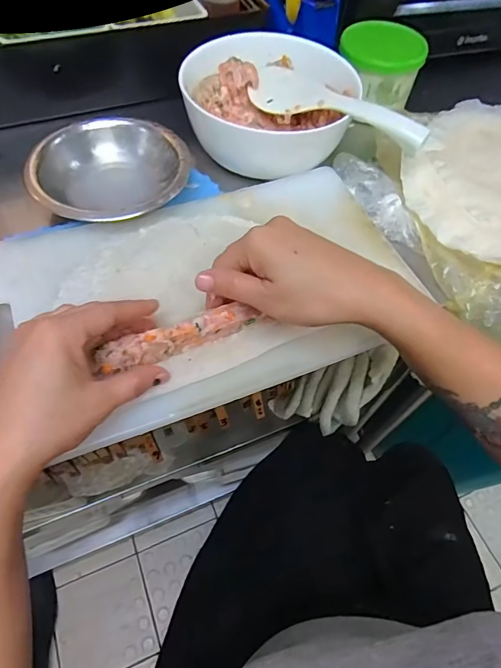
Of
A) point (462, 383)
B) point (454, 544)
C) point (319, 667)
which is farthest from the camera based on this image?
point (454, 544)

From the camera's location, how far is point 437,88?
699mm

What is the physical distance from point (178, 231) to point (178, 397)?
170 millimetres

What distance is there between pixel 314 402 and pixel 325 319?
332 millimetres

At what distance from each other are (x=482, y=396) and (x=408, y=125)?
26.0cm

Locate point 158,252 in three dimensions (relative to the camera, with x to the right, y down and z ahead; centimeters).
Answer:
(-8.5, -7.5, 37.9)

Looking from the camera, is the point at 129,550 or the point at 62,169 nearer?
the point at 62,169

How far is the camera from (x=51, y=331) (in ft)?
0.814

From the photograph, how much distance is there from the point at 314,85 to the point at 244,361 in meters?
0.313

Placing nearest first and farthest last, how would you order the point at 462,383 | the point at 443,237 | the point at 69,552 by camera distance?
the point at 462,383 < the point at 443,237 < the point at 69,552

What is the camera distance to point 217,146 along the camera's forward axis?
1.413 feet

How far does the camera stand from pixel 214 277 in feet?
0.967

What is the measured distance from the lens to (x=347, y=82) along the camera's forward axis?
1.423 feet

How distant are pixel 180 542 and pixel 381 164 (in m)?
0.934

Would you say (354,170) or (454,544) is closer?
(354,170)

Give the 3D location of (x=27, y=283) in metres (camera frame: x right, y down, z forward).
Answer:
(-0.186, -0.042, 0.345)

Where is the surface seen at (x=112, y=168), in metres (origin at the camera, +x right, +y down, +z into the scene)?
(-0.140, -0.168, 0.420)

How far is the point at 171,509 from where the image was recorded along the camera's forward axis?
93.2 cm

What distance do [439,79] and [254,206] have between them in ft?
1.732

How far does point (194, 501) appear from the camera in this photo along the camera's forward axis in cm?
94.1

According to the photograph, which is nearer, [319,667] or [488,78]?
[319,667]

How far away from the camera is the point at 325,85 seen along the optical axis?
1.429 ft

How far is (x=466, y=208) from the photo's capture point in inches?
16.01
